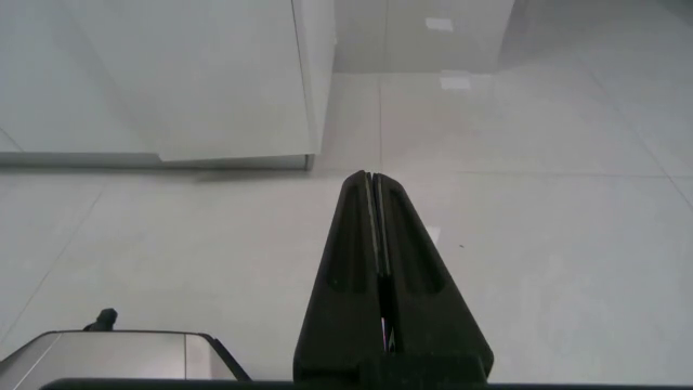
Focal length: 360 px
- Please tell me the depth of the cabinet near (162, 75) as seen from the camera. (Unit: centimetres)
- 75 cm
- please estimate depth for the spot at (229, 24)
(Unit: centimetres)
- 66 cm
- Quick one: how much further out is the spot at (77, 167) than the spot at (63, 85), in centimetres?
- 28 cm
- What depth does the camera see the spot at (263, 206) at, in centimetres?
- 93 cm
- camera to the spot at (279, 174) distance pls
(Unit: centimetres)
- 99 cm
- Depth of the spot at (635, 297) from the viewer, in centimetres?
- 74 cm
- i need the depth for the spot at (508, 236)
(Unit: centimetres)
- 84 cm
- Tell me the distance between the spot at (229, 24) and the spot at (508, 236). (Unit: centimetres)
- 76 cm
